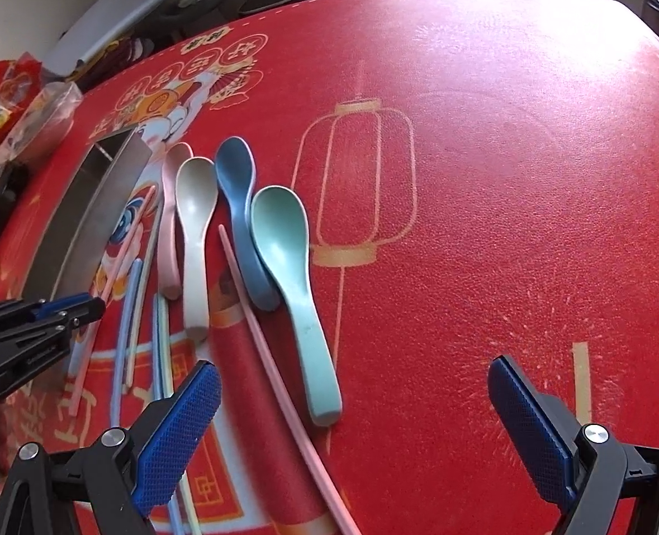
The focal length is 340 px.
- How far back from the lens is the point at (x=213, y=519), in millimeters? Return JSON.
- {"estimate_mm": 157}
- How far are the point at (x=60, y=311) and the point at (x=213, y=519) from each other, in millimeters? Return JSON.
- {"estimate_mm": 176}
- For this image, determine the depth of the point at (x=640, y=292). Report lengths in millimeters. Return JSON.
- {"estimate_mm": 142}
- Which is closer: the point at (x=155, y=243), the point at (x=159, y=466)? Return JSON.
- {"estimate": "point at (x=159, y=466)"}
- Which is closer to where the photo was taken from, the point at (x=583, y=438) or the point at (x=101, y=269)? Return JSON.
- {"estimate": "point at (x=583, y=438)"}
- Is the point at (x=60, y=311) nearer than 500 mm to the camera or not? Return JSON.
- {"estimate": true}
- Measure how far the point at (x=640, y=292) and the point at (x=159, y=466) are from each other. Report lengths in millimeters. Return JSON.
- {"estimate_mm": 241}
